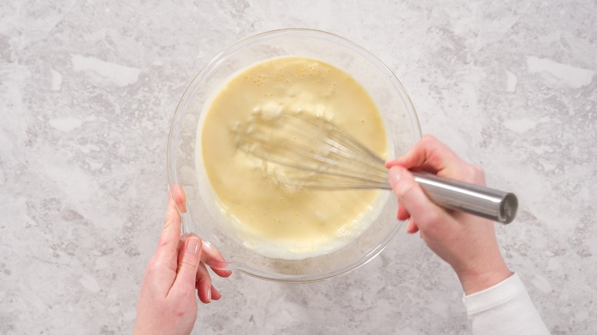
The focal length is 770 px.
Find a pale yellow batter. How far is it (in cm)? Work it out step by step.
Position in the image: (246, 170)
Edge pixels: (283, 256), (289, 57)
Size in pixels = √((289 - 283)² + (256 - 57)²) = 199 px
True size ≈ 19.0 cm
Distance from the camera = focal length · true size / size in pixels = 770 · 19.0 / 199 = 73.5 cm
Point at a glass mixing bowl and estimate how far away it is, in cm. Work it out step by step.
Position in the image: (207, 199)
Edge pixels: (227, 268), (342, 38)
Size in pixels = √((342 - 227)² + (268 - 38)²) = 257 px
True size ≈ 24.6 cm
Distance from the camera = focal length · true size / size in pixels = 770 · 24.6 / 257 = 73.7 cm
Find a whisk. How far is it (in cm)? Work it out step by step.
Position in the image: (351, 164)
Edge pixels: (236, 132), (514, 213)
Size in pixels = √((514 - 236)² + (213 - 132)²) = 290 px
True size ≈ 26.8 cm
Distance from the camera = focal length · true size / size in pixels = 770 · 26.8 / 290 = 71.2 cm
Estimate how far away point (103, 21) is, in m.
0.758
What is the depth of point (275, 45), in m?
0.743
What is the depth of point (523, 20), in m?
0.762
